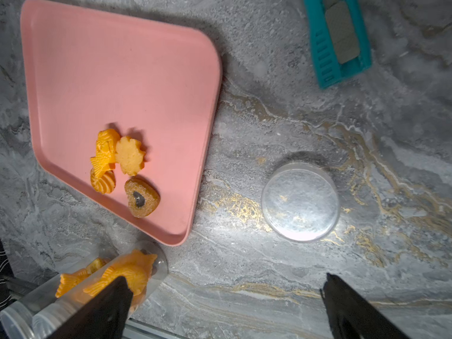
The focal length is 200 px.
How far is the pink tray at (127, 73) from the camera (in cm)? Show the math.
True size ≈ 22.7 cm
Edge pixels: (91, 198), (127, 16)
Size in pixels = √((127 - 91)² + (198 - 16)²) = 186 px
Distance = focal length · true size / size in pixels = 200 · 22.7 / 186 = 24.4 cm
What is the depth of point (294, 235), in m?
0.192
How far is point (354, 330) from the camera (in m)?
0.080
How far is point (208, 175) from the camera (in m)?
0.219
